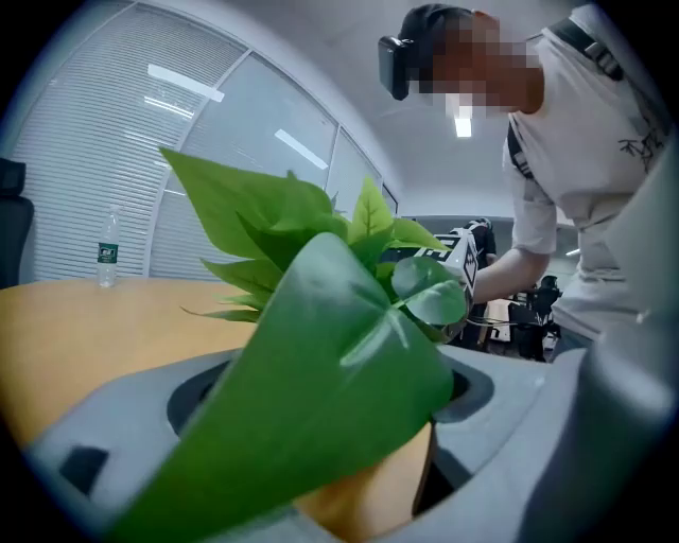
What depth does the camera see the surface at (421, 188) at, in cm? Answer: approx. 291.0 centimeters
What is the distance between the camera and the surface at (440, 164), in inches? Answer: approx. 92.8 inches
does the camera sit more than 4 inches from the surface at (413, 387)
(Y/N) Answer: N
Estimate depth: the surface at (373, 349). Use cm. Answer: approx. 6.1 centimeters
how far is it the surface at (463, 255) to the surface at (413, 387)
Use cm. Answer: approx. 20.2 centimeters
